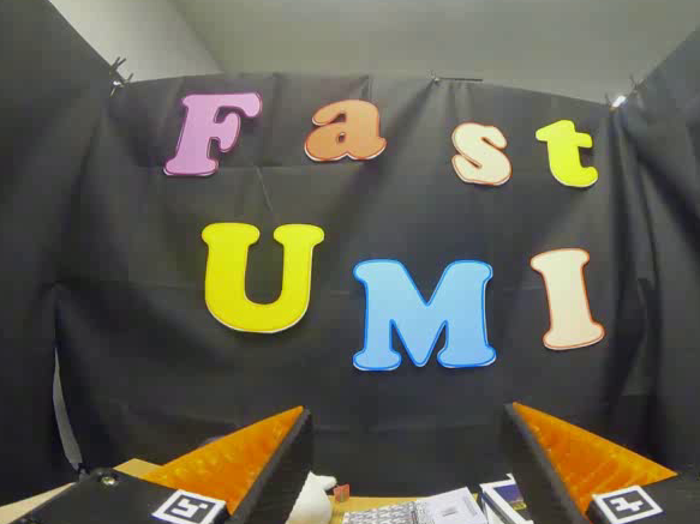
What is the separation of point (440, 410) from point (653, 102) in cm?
124.3

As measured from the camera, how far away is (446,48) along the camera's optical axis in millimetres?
2233

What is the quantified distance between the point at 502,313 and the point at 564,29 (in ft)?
7.467

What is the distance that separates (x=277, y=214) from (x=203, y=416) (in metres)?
0.660

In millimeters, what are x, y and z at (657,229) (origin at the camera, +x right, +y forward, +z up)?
(826, 830, 101)

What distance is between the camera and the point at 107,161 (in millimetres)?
1122

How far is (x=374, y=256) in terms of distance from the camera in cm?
101.9

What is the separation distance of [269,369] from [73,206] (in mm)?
898

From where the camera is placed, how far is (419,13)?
199.1 cm

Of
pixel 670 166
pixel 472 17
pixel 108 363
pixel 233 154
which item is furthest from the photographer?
pixel 472 17

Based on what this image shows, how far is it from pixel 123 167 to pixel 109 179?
0.063 metres

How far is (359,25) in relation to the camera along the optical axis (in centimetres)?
216.1

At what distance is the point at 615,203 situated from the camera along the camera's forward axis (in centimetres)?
98.7

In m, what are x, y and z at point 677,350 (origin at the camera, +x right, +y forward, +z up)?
(0.779, 0.686, -0.257)

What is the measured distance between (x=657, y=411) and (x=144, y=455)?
137.4cm

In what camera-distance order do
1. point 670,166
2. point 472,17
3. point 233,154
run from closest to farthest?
point 670,166 → point 233,154 → point 472,17

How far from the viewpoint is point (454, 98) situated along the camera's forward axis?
116.3cm

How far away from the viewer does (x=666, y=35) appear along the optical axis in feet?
4.975

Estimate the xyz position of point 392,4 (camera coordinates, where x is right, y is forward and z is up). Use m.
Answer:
(0.188, 1.951, 1.847)

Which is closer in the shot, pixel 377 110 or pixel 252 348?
pixel 252 348

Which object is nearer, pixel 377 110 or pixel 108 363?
pixel 108 363

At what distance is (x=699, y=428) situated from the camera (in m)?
0.552

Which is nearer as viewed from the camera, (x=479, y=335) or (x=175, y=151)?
(x=479, y=335)
